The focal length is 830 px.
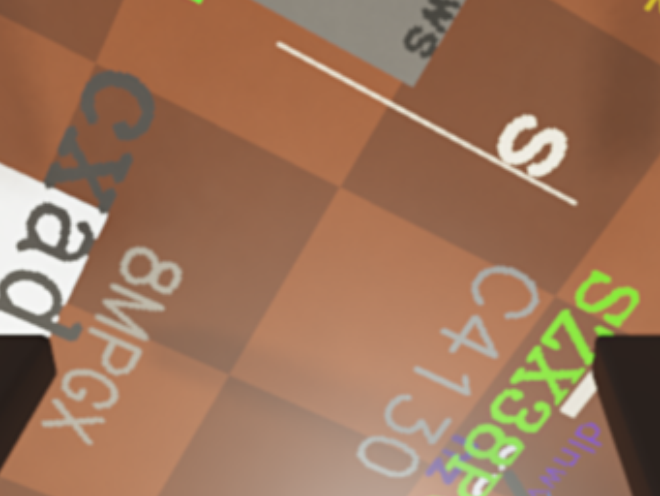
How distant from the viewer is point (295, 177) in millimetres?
118

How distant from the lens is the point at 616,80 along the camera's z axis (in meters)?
0.109

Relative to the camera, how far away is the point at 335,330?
130mm

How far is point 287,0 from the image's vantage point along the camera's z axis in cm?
10.7

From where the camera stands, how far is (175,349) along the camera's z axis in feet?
0.437

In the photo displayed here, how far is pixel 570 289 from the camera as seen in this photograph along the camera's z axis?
0.124 metres

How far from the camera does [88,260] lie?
0.126 meters

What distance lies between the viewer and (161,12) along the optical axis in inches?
4.27

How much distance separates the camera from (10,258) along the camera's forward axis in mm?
127
